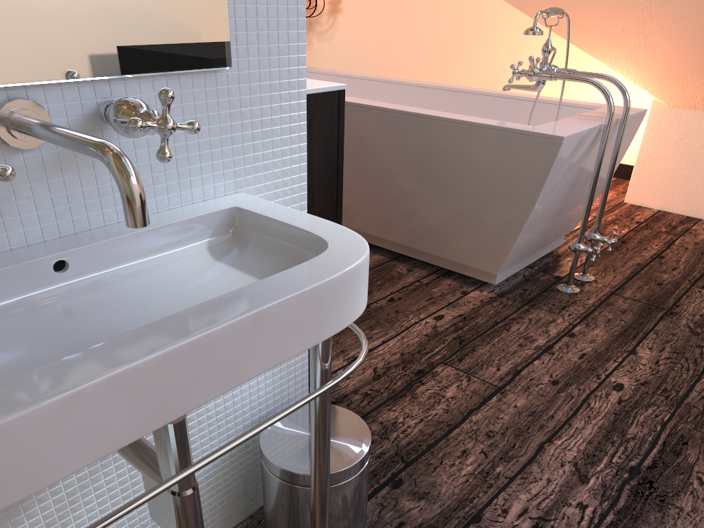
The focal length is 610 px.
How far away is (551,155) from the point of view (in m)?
1.99

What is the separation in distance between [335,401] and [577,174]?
4.13 feet

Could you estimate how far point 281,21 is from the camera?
3.10ft

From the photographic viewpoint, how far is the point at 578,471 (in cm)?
152

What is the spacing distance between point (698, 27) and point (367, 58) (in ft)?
9.25

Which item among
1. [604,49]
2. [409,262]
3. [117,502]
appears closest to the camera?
[117,502]

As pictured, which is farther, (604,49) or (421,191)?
(604,49)

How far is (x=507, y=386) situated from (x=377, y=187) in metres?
1.07

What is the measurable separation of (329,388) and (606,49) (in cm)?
305

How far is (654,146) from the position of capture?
3.34m

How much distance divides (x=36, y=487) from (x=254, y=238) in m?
0.49

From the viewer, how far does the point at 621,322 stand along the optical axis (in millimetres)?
2223

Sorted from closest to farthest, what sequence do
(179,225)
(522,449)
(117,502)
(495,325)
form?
(179,225) < (117,502) < (522,449) < (495,325)

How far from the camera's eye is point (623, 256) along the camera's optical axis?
2798 mm

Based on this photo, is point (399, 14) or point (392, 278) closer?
point (392, 278)

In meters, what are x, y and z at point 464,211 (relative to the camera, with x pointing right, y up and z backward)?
(0.43, 0.29, -2.30)

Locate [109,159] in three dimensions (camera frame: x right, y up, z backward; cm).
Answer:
(-23, 12, -58)

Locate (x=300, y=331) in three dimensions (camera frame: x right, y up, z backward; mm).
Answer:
(-59, -49, -689)

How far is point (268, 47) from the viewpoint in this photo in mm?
944

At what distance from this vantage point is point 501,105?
2.80m

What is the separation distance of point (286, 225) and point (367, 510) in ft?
2.68

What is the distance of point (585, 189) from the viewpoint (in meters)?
2.46

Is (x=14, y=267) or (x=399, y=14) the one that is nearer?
(x=14, y=267)
